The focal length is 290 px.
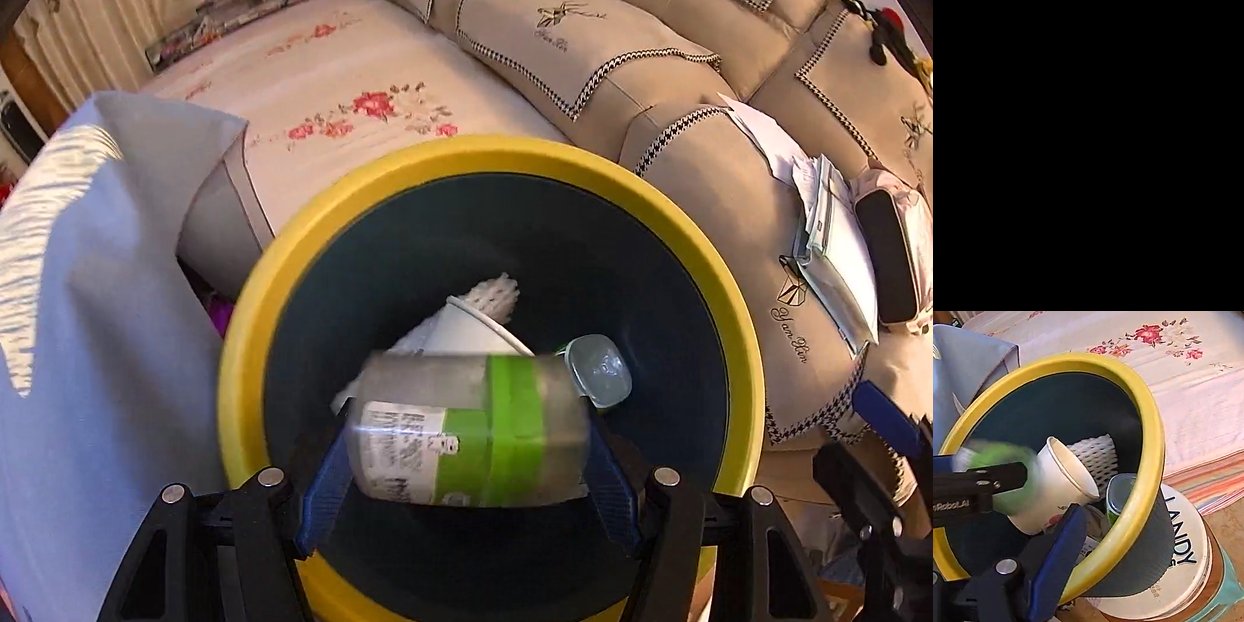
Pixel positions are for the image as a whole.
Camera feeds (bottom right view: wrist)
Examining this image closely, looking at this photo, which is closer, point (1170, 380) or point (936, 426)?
point (936, 426)

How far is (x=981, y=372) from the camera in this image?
0.428m

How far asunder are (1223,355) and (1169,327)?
0.279 metres

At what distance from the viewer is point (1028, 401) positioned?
0.967ft

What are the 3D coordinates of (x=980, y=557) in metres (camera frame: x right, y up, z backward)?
(-0.106, -0.085, -0.253)

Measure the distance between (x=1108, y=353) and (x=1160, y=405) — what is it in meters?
0.362

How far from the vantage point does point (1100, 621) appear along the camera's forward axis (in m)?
0.742

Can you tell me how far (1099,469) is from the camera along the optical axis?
33.1 centimetres

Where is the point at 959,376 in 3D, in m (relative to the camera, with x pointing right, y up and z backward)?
(-0.203, 0.125, -0.396)

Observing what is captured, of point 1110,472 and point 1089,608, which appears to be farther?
point 1089,608

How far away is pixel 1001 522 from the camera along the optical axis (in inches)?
12.62

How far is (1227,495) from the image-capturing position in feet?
2.417

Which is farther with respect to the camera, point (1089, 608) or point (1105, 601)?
point (1089, 608)

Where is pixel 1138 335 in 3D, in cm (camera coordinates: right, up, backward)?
(17.3, 49.6, -100.6)

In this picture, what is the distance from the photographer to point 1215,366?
2.513 ft

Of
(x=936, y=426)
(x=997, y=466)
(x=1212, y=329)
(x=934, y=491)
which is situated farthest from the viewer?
(x=1212, y=329)

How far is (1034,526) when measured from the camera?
0.913ft

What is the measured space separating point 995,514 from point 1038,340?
120.4 cm

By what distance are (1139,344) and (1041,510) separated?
871mm

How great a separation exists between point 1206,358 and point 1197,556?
67.4 centimetres

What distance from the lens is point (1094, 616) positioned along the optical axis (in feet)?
2.483

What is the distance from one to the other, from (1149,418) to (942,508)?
0.134m

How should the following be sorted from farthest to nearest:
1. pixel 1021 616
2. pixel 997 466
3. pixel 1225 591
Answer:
pixel 1225 591 → pixel 997 466 → pixel 1021 616
